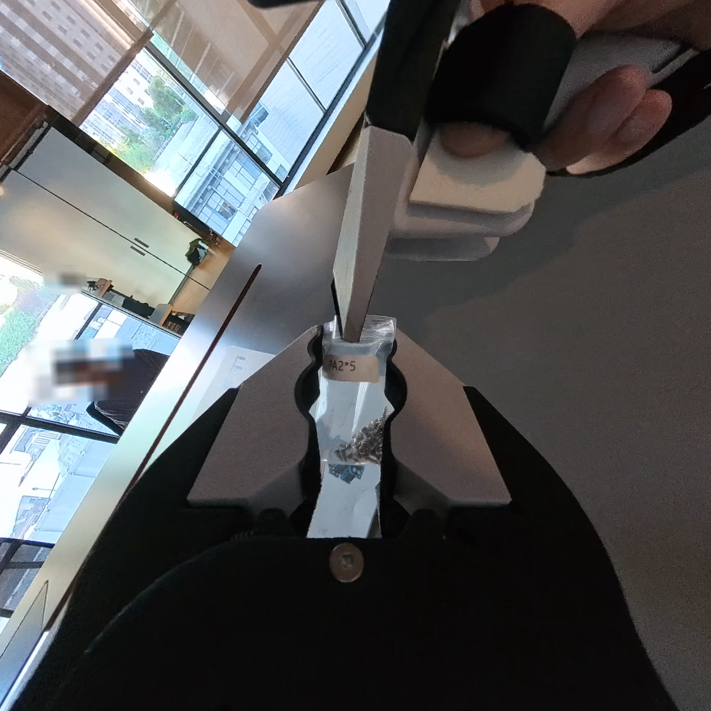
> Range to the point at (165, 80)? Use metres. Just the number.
2.78
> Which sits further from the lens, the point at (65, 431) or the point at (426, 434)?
point at (65, 431)
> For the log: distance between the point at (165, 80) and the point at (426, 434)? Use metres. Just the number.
4.14
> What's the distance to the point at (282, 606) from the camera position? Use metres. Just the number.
0.05
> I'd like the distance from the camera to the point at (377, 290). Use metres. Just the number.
0.24
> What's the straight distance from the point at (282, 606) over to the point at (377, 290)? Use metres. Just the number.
0.22
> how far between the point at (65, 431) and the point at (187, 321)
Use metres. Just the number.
1.44
